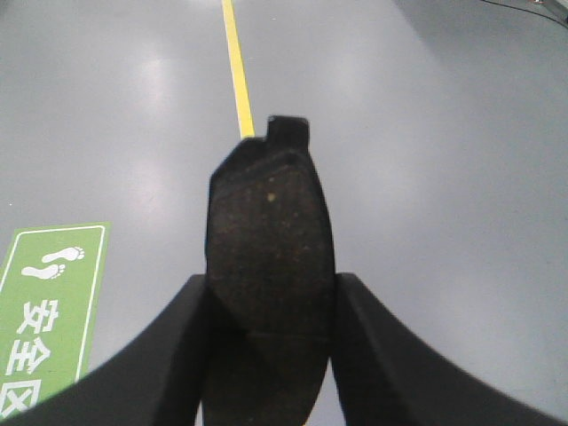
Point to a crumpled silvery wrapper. crumpled silvery wrapper not found
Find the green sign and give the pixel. (45, 310)
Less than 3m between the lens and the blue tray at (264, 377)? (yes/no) no blue tray in this image
